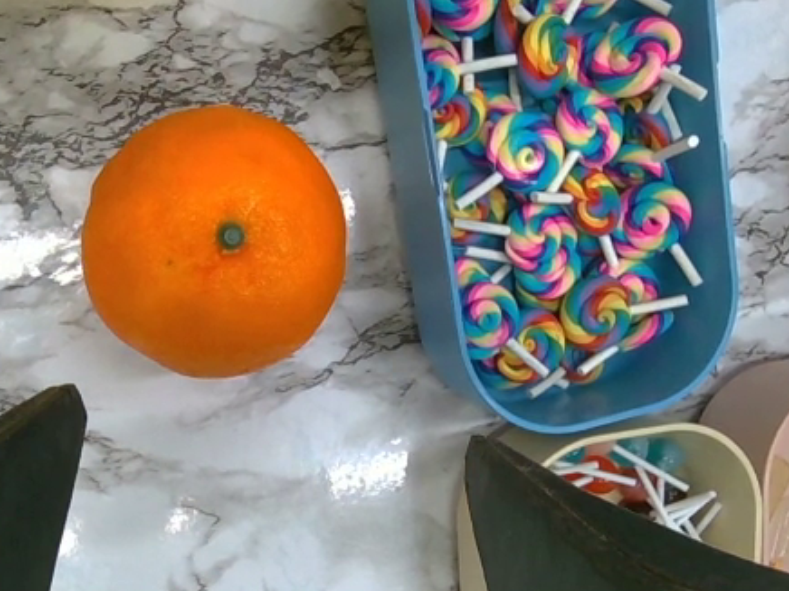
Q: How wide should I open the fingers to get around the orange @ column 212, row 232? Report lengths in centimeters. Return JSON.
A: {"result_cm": 7.0}
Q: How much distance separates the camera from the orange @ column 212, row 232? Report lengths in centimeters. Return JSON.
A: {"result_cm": 17.3}
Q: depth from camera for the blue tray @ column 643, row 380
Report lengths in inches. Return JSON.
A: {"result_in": 9.9}
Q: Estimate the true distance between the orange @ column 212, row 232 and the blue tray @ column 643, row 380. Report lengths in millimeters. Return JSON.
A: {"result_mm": 168}
